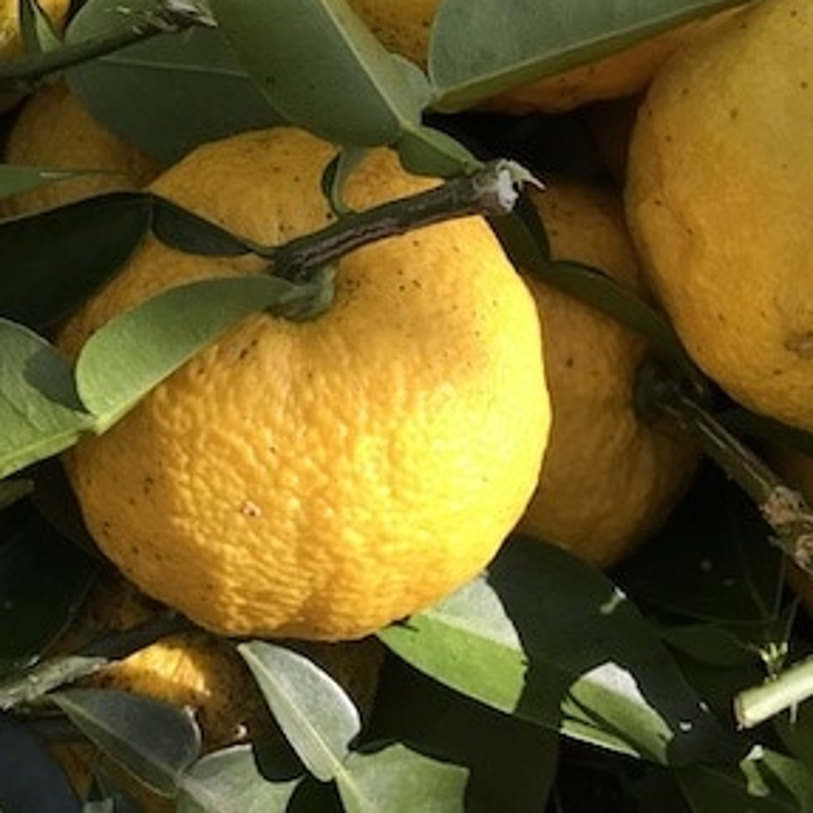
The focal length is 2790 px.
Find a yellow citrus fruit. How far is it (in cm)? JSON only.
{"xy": [321, 412], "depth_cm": 39.2}
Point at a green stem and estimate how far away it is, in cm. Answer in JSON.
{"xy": [403, 219], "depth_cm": 38.2}
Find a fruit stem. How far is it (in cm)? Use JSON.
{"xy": [763, 482], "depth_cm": 42.5}
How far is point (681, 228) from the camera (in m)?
0.428
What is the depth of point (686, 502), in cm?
47.4
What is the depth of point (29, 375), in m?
0.386
